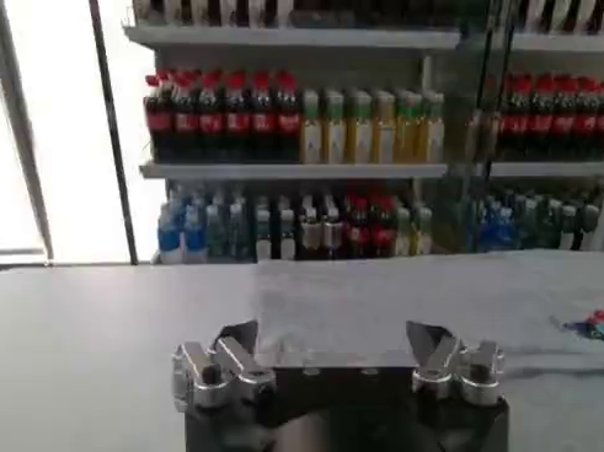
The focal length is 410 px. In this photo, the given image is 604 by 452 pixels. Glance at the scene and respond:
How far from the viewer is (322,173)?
3.862 ft

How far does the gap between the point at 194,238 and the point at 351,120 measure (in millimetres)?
578

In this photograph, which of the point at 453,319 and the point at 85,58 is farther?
the point at 85,58

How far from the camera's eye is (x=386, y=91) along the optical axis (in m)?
1.273

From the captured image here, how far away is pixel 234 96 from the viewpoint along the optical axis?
112.4 centimetres

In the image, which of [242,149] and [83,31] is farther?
[83,31]

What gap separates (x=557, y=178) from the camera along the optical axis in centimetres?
145.6

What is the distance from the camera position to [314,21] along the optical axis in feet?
3.628

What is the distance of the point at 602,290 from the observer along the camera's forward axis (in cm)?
41.1

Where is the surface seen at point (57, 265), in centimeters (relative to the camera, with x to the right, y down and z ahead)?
(-118.0, 19.3, 196.2)

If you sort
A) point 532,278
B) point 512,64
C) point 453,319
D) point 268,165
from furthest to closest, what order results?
point 512,64
point 268,165
point 532,278
point 453,319

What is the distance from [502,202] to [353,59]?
0.707 meters

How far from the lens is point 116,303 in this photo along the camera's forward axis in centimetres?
38.2

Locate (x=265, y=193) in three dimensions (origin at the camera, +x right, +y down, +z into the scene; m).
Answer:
(-0.125, -0.110, 1.380)

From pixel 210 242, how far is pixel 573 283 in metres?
0.993

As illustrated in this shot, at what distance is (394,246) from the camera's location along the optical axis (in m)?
1.283

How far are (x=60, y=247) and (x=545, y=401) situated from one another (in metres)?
2.111

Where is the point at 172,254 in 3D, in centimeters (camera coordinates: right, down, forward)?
(-39.3, 8.8, 124.1)

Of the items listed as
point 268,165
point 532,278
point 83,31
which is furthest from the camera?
point 83,31

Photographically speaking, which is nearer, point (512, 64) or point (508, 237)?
point (508, 237)

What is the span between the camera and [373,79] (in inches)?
56.76

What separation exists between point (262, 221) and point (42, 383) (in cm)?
95.7

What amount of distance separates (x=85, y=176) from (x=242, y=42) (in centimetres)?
112.4
